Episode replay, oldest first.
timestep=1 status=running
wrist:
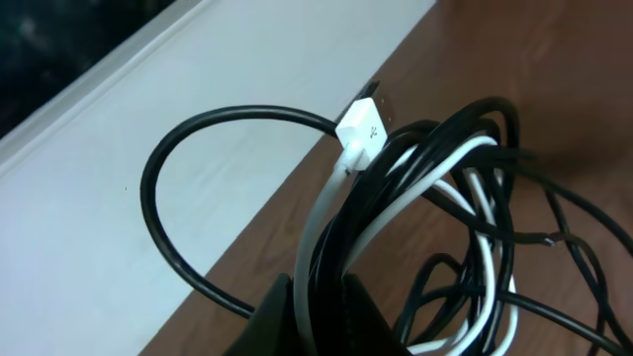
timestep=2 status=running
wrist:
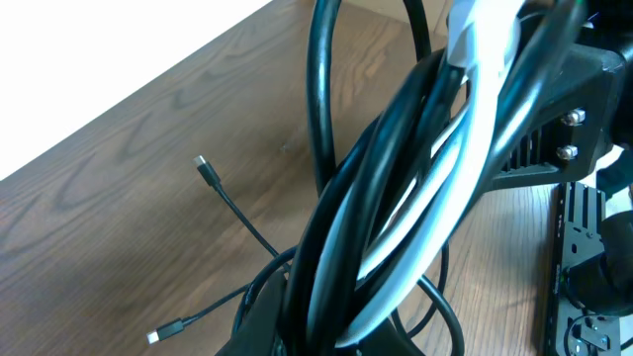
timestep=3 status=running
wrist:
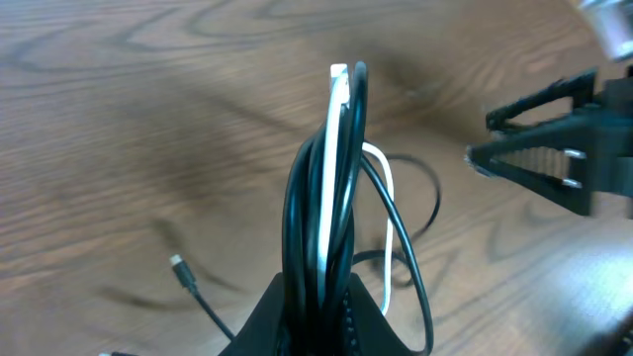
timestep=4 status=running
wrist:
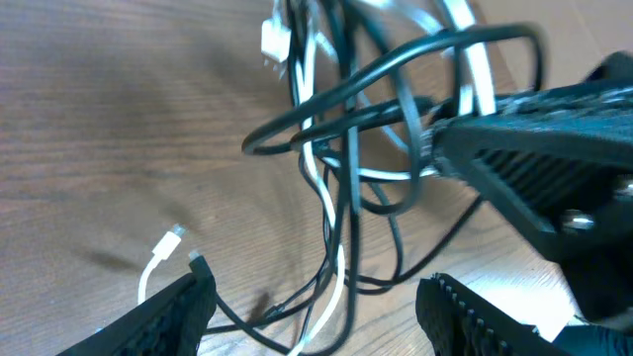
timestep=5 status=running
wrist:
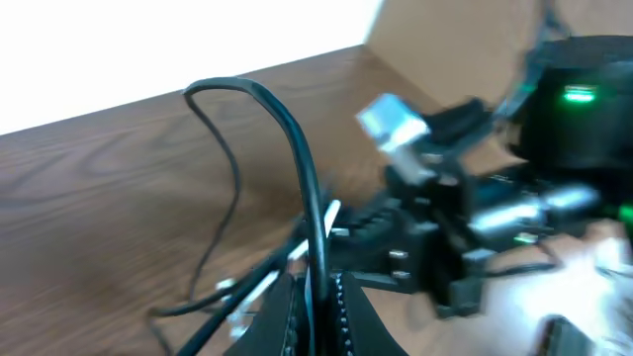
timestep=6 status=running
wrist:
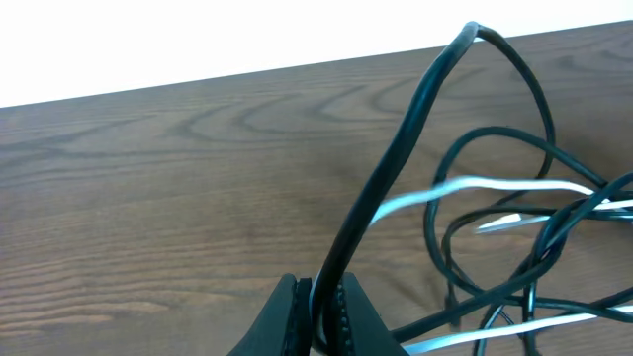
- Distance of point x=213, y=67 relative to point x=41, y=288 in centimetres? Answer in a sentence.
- Taking depth into account, point x=41, y=288 and point x=213, y=67 are 37.0 centimetres apart.
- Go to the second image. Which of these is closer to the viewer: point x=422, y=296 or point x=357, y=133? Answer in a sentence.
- Out of point x=422, y=296 and point x=357, y=133, closest to the camera is point x=422, y=296.
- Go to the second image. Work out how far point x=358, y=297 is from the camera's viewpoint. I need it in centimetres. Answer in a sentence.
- Point x=358, y=297 sits 7.2 centimetres from the camera.
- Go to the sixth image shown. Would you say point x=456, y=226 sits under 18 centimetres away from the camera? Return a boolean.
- False
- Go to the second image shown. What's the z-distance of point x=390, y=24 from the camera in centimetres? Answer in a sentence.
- The camera is separated from point x=390, y=24 by 82.0 centimetres.
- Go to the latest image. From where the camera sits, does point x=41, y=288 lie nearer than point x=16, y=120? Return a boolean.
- True
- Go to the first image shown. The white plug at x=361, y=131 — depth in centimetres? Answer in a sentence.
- Relative to the camera, the white plug at x=361, y=131 sits at a depth of 8.6 centimetres.
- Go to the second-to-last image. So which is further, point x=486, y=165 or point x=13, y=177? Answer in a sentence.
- Depth comparison of point x=486, y=165 and point x=13, y=177: the farther is point x=486, y=165.
